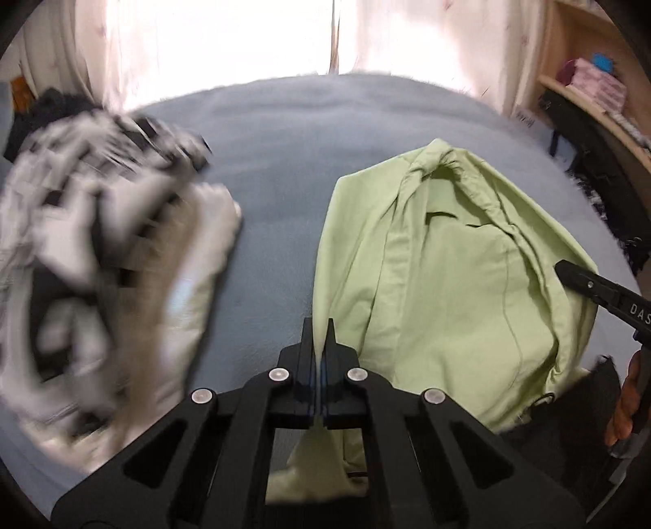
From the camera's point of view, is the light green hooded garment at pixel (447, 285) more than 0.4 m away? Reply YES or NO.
NO
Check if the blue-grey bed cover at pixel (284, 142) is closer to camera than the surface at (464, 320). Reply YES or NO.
NO
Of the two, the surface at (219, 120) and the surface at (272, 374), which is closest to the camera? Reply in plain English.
The surface at (272, 374), I think.
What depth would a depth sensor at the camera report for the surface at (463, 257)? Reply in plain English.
I'd say 0.202 m.
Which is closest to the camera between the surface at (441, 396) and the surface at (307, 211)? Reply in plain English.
The surface at (441, 396) is closer to the camera.
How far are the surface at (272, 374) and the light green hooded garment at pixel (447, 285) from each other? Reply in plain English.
approx 0.171 m
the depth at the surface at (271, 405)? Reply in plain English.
I'd say 0.067 m.
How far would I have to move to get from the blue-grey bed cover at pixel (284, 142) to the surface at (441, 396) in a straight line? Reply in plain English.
approx 0.369 m
